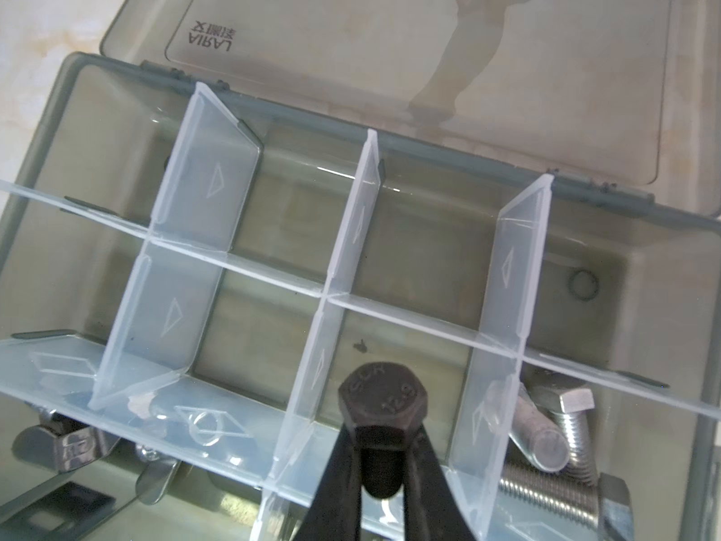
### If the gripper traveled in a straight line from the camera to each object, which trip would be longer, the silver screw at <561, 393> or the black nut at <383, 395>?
The silver screw

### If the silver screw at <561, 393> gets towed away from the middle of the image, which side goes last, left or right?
Left

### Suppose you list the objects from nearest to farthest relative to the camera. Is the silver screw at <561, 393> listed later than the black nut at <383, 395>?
Yes

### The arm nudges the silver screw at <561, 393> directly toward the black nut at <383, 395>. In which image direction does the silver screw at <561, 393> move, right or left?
Left

